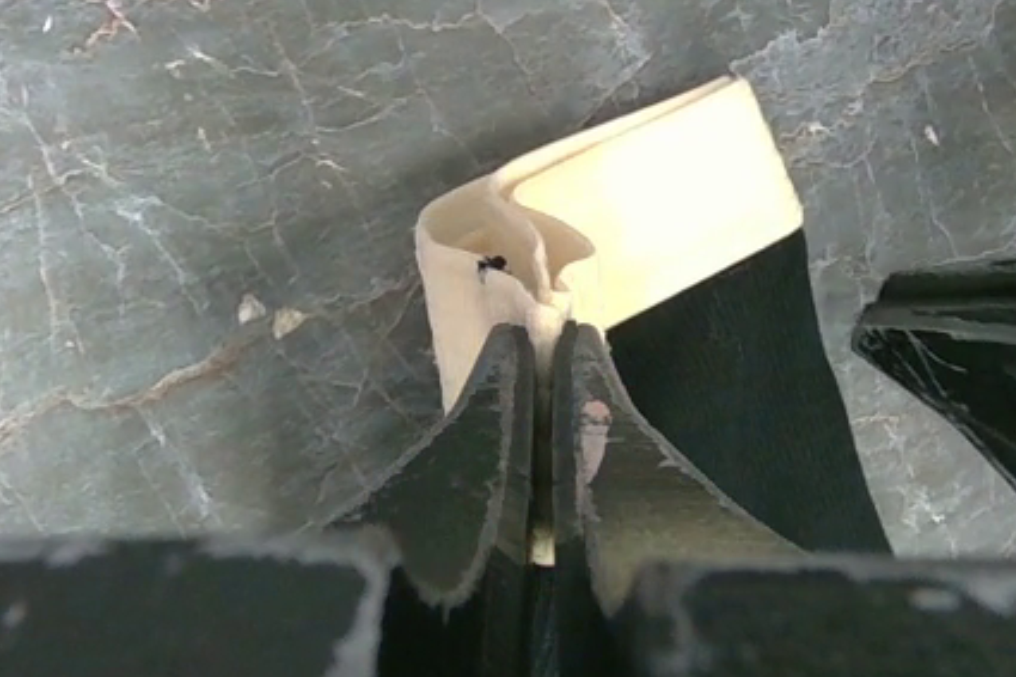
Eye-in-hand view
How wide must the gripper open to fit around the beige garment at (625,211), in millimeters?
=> 37 millimeters
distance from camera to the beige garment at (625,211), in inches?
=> 7.8 inches
